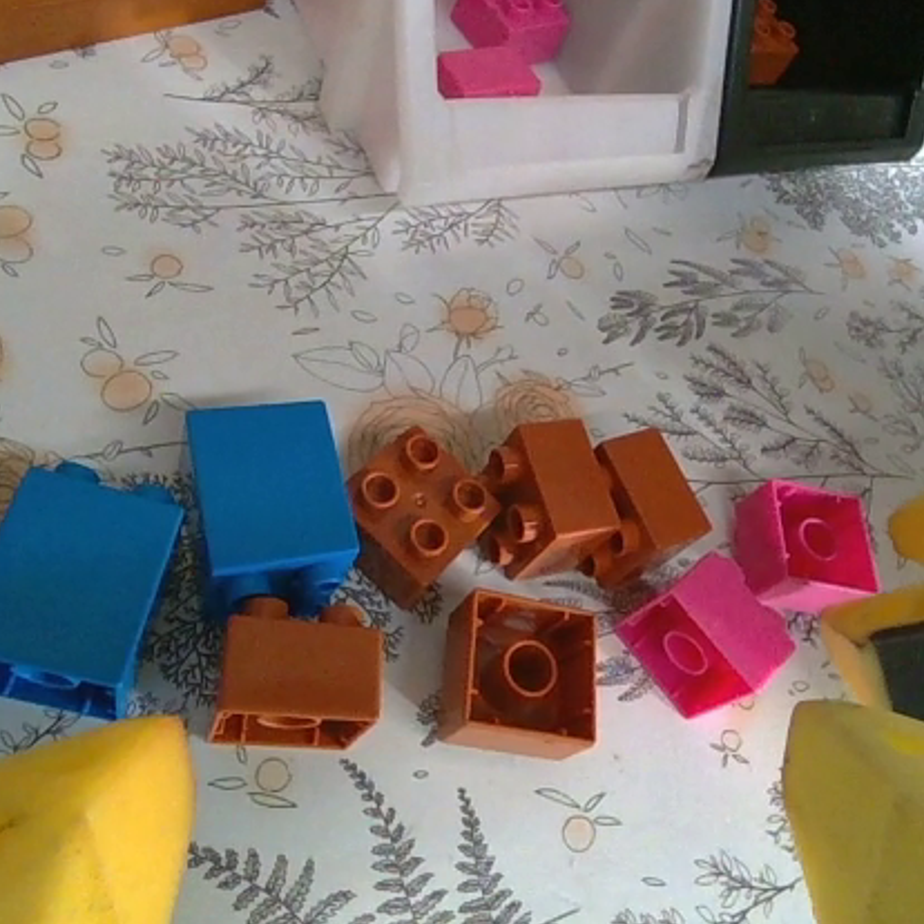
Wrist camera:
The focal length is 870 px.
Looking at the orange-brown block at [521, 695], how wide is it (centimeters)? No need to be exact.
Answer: 3 centimeters
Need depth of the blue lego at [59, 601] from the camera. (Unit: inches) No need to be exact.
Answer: 6 inches
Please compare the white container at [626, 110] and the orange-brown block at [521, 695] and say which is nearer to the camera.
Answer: the orange-brown block
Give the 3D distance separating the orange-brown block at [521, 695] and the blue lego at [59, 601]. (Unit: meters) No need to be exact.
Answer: 0.10 meters
